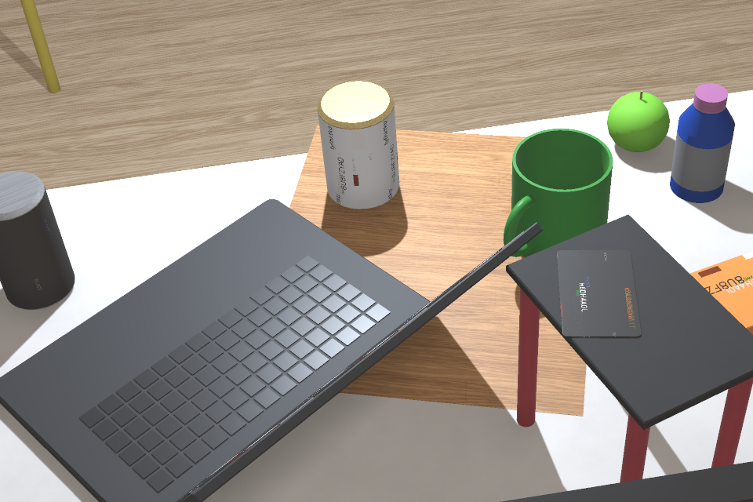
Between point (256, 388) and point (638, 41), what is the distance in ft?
6.41

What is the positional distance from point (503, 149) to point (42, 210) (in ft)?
1.56

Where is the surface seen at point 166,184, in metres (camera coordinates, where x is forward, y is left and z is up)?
(1.243, 0.219, 0.069)

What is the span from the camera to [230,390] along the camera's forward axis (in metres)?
1.02

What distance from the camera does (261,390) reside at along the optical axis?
3.337 feet

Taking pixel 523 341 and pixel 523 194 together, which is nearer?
pixel 523 341

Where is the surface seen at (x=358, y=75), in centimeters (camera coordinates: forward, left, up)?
(271.5, 4.0, 40.0)

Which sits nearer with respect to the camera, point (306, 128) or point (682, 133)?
point (682, 133)

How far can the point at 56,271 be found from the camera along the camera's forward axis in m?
1.10

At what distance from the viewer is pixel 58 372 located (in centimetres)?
104.7

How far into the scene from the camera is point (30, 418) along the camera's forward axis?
1.01 m

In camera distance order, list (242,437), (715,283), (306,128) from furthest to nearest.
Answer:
1. (306,128)
2. (715,283)
3. (242,437)

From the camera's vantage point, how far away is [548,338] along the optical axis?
41.51 inches

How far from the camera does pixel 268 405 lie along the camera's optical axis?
1.00 metres

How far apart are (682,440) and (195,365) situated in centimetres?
41.7

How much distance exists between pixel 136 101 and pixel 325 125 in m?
1.66

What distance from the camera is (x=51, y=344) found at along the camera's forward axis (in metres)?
1.07

